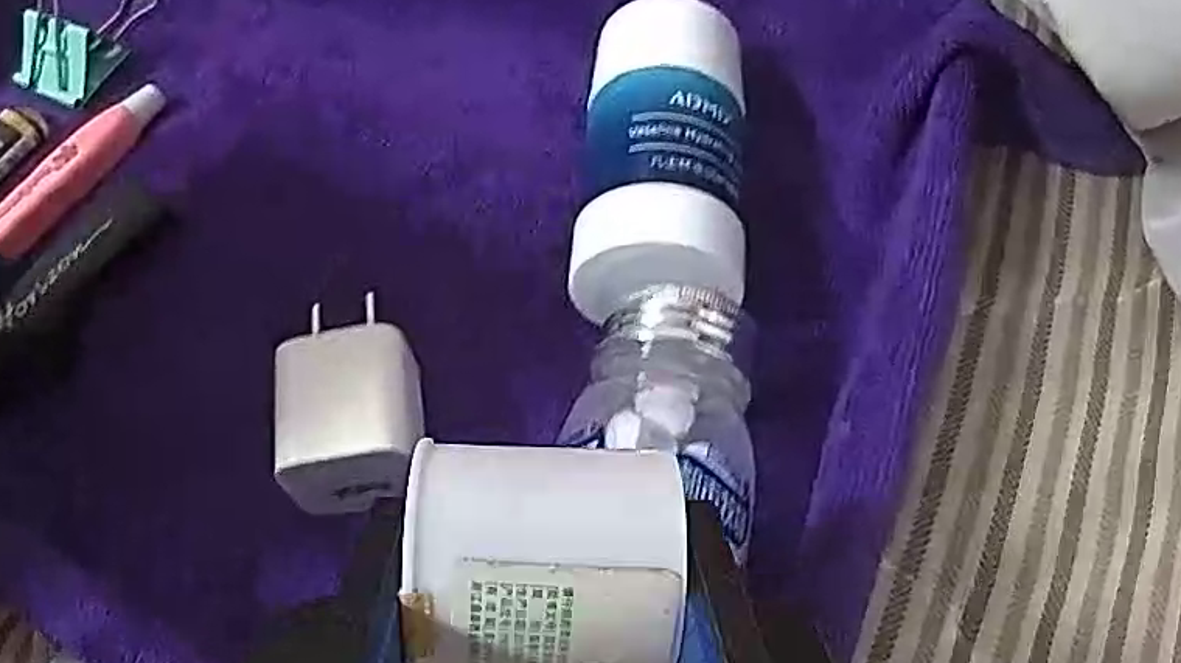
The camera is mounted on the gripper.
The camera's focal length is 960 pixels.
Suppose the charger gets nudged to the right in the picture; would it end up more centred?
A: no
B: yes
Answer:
B
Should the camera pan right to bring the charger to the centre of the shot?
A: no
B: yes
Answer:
A
